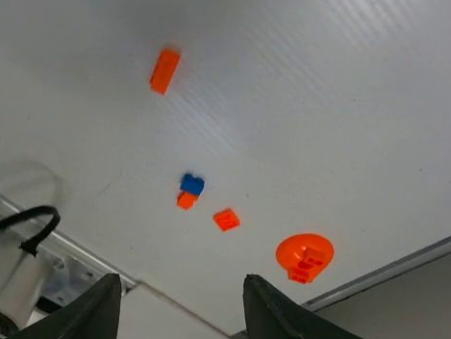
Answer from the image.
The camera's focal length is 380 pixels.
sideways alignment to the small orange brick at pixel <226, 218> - 0.03 meters to the right
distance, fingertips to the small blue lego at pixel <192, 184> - 0.14 meters
